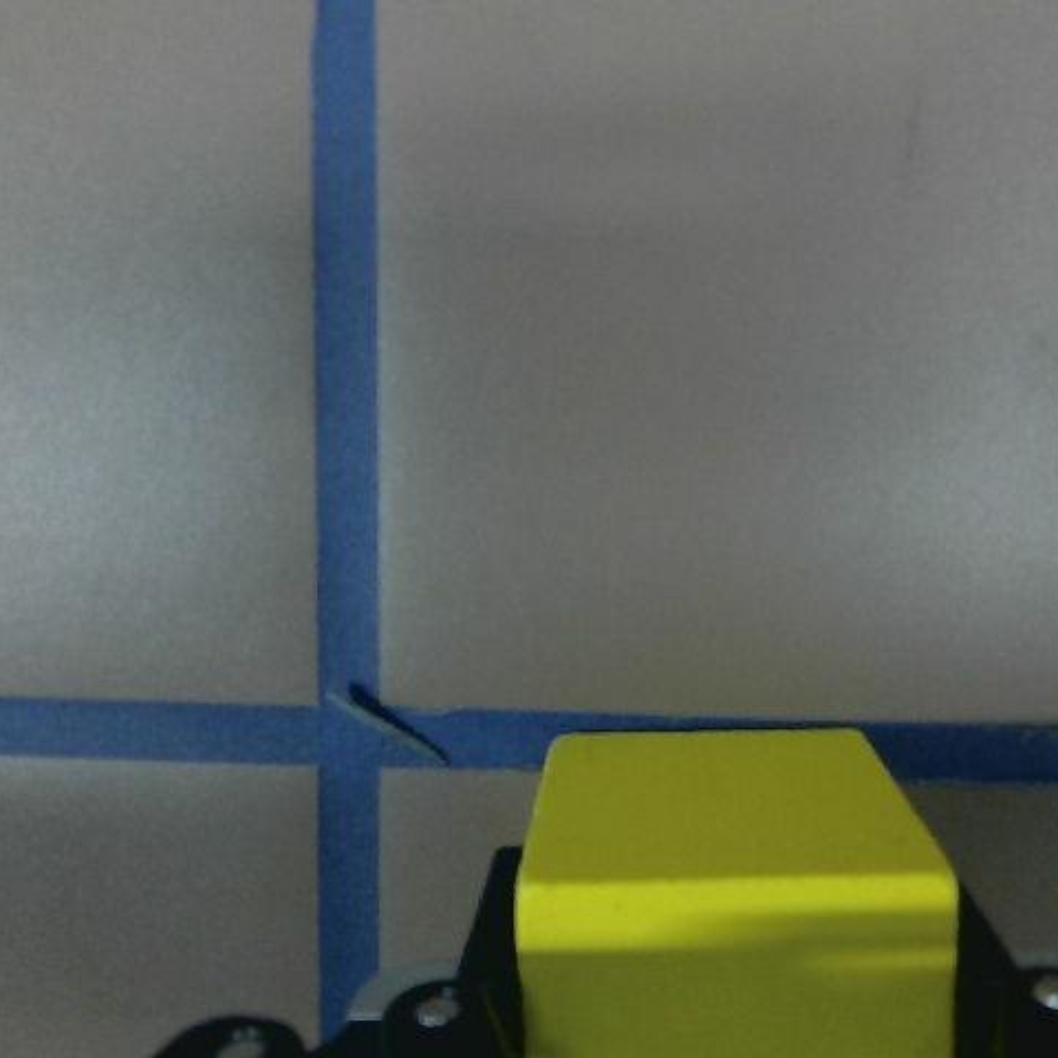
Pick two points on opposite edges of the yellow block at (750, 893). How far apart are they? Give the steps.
True size ≈ 5.5 cm
Edge pixels: (519, 893), (957, 893)
Apparent size = 957 − 519 = 438 px
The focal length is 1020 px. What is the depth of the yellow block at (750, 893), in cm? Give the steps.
Depth = focal length × true size ÷ apparent size = 1020 × 5.5 ÷ 438 = 12.8 cm
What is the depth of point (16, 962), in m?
0.182
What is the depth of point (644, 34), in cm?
16.6
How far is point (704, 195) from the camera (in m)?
0.169
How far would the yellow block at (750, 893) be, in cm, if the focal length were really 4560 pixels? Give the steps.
Depth = focal length × true size ÷ apparent size = 4560 × 5.5 ÷ 438 = 57.3 cm
